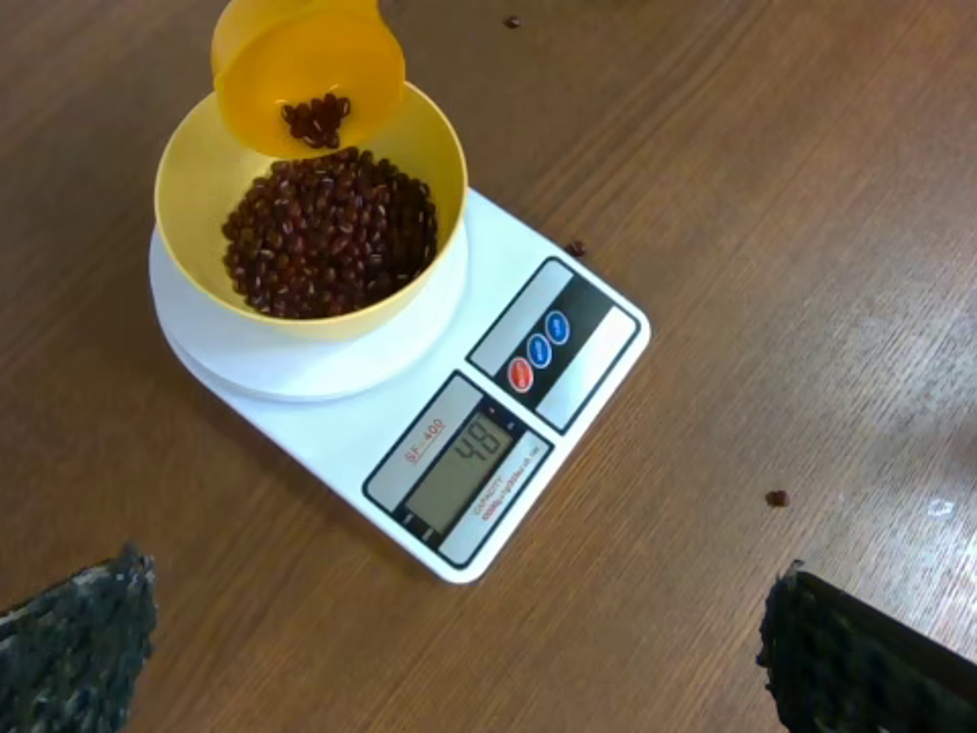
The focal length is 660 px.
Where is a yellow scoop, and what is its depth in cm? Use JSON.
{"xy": [298, 49], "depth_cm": 20.7}
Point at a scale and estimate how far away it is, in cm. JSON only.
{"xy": [434, 414], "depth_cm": 29.0}
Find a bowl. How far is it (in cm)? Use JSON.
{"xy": [208, 172], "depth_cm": 27.8}
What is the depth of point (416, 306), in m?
0.286
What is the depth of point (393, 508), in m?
0.278
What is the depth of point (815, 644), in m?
0.087
